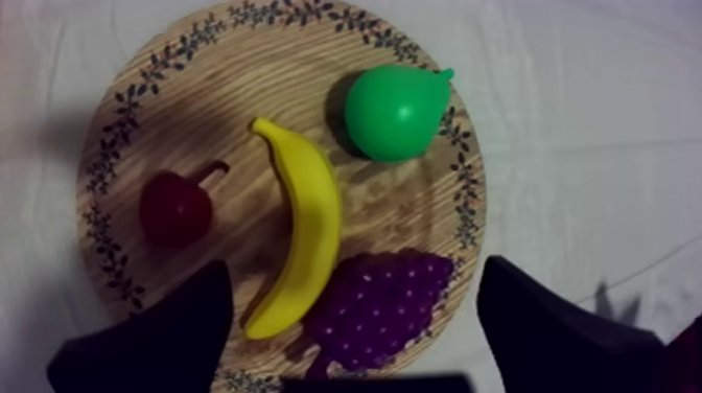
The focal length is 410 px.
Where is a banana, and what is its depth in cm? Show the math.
Location: (303, 234)
Endpoints: (290, 325), (296, 134)
Span in pixels = sqrt((296 - 290)**2 + (325 - 134)**2) = 191 px
Real span ~ 13.5 cm
Distance from the camera = focal length * real span / span in pixels = 410 * 13.5 / 191 = 29.0 cm
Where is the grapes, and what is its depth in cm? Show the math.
Location: (381, 307)
Endpoints: (304, 319), (434, 306)
Span in pixels = sqrt((434 - 304)**2 + (319 - 306)**2) = 131 px
Real span ~ 9.5 cm
Distance from the camera = focal length * real span / span in pixels = 410 * 9.5 / 131 = 29.7 cm
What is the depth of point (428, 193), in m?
0.331
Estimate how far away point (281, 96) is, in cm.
29.1
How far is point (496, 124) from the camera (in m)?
0.362
